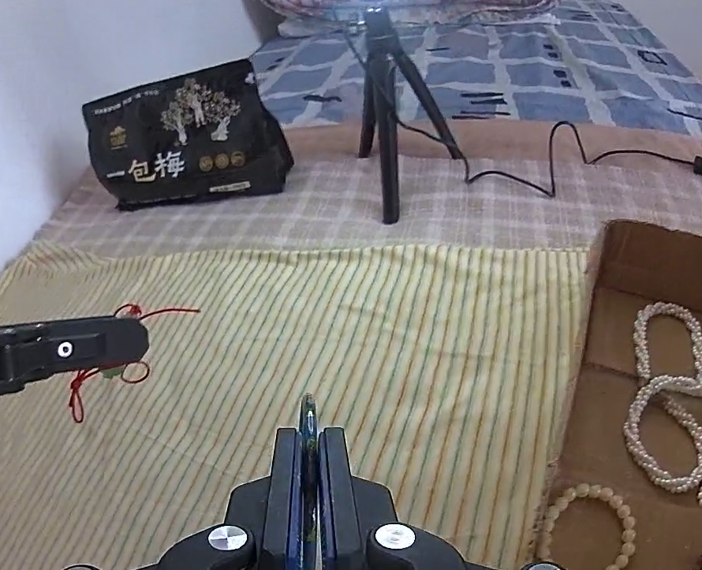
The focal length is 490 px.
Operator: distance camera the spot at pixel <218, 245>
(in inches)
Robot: 18.6
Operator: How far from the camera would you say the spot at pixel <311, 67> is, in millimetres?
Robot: 913
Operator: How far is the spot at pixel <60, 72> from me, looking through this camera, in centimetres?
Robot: 58.7
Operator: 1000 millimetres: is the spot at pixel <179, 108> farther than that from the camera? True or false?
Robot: False.
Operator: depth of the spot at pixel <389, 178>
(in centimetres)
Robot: 45.7
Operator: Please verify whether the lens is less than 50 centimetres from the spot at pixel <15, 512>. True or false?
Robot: True.
